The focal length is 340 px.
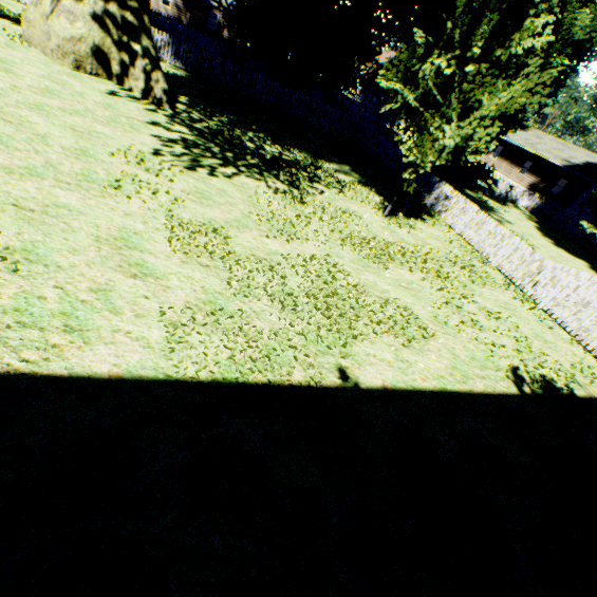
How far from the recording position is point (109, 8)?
36.1 feet

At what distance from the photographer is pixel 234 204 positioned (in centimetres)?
854

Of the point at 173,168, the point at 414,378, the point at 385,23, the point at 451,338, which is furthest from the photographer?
the point at 385,23

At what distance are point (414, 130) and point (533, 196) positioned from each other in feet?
98.3

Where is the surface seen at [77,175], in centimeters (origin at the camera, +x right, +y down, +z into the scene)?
(-439, -242, 664)

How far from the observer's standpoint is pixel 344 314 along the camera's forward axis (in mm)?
6649

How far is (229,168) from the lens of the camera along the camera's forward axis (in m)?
10.8

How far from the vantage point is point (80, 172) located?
6.78m

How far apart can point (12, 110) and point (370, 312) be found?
9257mm

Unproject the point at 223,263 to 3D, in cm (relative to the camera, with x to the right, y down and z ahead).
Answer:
(-142, -64, 632)

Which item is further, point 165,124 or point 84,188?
point 165,124

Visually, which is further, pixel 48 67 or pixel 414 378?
pixel 48 67

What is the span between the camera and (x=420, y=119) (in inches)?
435

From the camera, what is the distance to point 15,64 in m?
9.84

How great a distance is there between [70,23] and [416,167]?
11.9 m

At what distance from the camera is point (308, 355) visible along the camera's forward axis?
528cm

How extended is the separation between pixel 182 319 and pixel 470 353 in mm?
6160

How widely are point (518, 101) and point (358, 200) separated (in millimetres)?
5361

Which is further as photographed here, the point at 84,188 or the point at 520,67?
the point at 520,67

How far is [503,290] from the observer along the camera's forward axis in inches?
468

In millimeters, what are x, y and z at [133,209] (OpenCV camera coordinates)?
(-3211, -1713, 6523)

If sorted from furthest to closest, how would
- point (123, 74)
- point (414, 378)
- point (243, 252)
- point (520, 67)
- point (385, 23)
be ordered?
1. point (520, 67)
2. point (385, 23)
3. point (123, 74)
4. point (243, 252)
5. point (414, 378)

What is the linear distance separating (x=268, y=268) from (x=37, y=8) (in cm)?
1300
